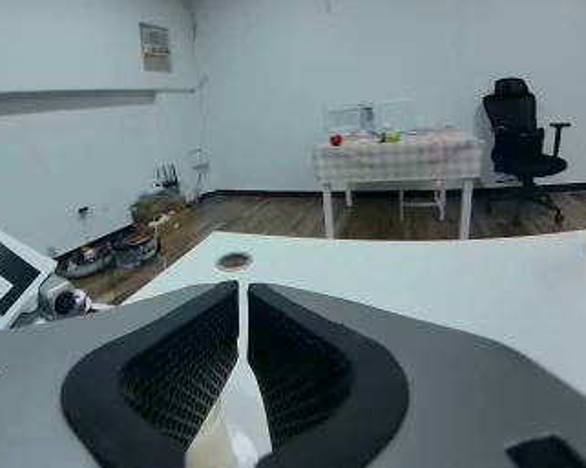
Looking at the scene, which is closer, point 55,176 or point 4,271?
point 4,271

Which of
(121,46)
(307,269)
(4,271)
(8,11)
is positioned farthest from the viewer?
(121,46)

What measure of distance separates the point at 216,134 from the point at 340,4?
2.08 meters

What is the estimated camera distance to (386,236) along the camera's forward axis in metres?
2.19

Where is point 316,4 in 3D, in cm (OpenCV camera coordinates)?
(33.8, -225.3, 216.0)

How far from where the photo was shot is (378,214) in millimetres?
2529

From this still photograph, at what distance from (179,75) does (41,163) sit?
1.84m

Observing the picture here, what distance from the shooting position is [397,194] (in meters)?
2.85

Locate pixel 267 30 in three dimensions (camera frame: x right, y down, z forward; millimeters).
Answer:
(-211, -2161, 2412)

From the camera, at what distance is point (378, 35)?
216.8cm

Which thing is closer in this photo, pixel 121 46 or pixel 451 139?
pixel 451 139

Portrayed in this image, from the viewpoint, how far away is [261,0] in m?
2.26

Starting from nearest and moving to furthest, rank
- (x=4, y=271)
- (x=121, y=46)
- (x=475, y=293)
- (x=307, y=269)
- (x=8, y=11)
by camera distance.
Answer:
1. (x=4, y=271)
2. (x=475, y=293)
3. (x=307, y=269)
4. (x=8, y=11)
5. (x=121, y=46)

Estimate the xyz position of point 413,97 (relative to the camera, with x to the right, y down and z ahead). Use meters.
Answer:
(1.199, -1.212, 2.355)

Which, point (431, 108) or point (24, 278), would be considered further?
point (431, 108)

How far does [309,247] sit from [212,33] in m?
3.26

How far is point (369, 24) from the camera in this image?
213.9cm

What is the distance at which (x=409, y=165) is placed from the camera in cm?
159.0

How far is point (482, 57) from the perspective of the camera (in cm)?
199.4

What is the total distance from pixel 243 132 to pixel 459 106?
90.86 inches

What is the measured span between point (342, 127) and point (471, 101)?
1294mm

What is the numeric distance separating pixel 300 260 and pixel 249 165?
2.86 m

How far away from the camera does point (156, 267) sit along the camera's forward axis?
197.2cm
